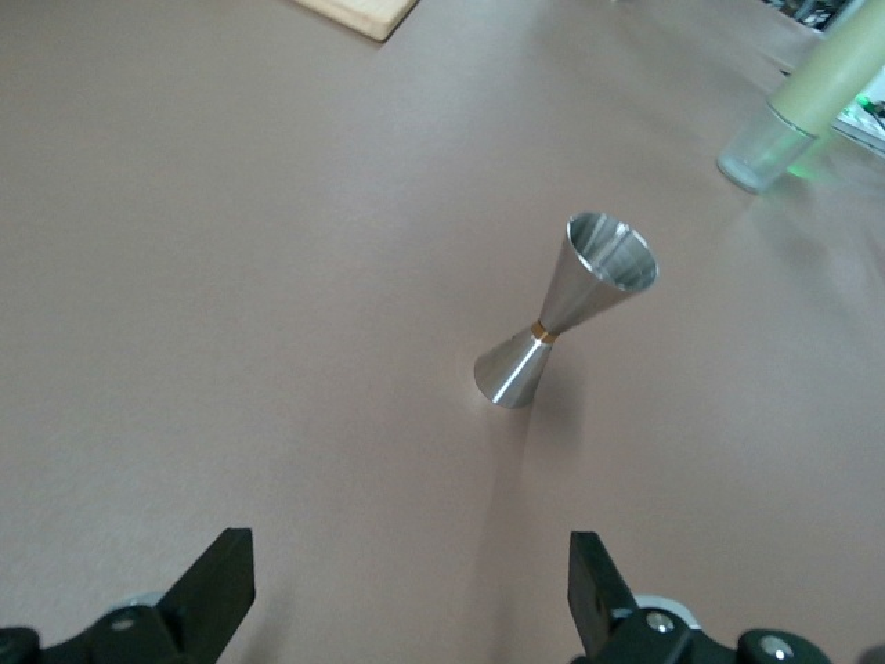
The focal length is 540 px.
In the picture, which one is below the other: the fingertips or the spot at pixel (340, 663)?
the spot at pixel (340, 663)
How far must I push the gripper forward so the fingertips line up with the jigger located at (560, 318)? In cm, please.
11.4
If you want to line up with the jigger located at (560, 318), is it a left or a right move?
right
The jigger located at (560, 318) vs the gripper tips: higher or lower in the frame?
higher
